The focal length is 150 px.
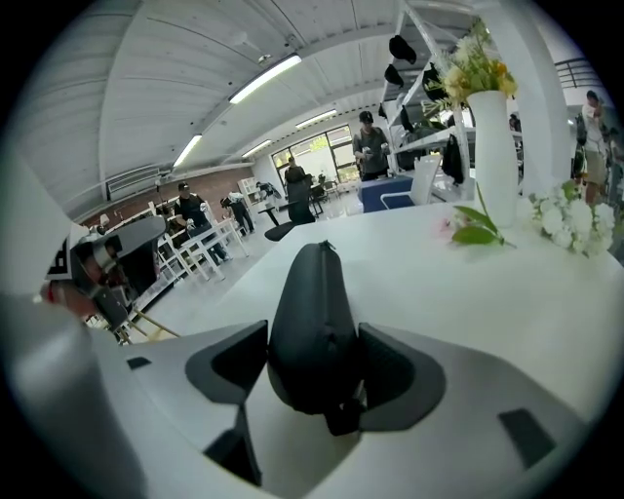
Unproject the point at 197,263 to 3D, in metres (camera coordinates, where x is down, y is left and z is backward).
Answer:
(0.237, 2.102, -2.243)

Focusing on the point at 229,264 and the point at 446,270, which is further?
the point at 229,264

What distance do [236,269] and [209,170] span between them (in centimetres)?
394.8

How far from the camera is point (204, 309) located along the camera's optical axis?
1.665m

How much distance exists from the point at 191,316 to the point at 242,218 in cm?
324.5

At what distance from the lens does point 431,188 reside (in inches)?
28.81

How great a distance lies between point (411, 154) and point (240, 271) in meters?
3.548

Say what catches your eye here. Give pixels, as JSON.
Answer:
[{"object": "black case", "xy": [310, 302]}]

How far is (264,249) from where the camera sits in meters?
2.847

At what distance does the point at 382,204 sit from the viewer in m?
1.538

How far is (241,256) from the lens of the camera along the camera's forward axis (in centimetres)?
294.2

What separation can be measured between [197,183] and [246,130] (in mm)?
2356

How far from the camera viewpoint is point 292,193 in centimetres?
188.5

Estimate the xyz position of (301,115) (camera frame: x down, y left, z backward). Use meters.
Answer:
(-3.781, 0.339, -3.244)

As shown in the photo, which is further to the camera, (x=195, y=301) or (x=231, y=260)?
(x=231, y=260)

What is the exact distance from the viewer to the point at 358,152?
1.901m

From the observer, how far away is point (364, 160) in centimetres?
190.1

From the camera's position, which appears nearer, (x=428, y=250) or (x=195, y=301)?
(x=428, y=250)
